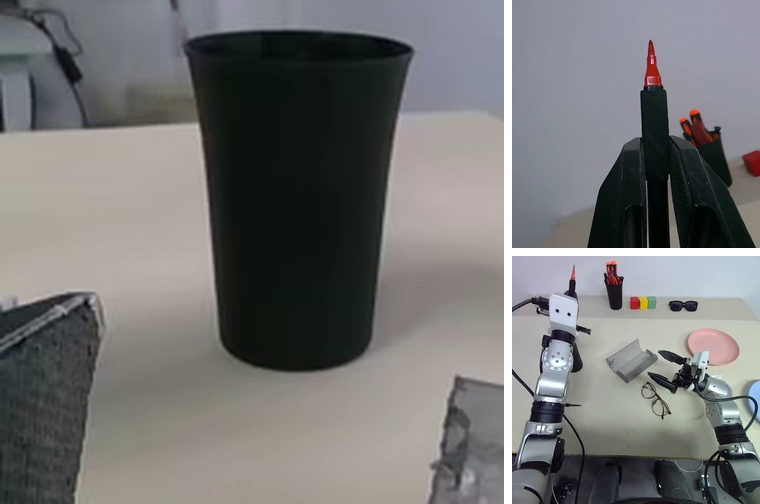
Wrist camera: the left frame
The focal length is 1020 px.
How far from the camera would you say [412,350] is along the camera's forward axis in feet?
1.29

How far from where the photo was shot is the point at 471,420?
275 millimetres

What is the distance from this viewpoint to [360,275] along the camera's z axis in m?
0.38

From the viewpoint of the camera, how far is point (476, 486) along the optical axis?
27.0 centimetres

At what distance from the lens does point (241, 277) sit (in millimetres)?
368

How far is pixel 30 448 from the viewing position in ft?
0.27
